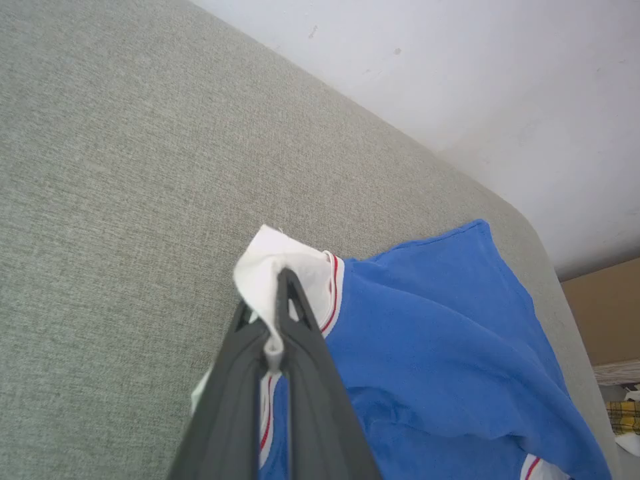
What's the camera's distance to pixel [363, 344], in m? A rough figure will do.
About 0.23 m
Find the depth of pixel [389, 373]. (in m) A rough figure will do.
About 0.23 m
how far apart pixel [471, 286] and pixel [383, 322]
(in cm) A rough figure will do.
About 15 cm
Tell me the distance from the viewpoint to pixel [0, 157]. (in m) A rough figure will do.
About 0.15 m
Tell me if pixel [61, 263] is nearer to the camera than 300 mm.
Yes
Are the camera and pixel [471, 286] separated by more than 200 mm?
Yes
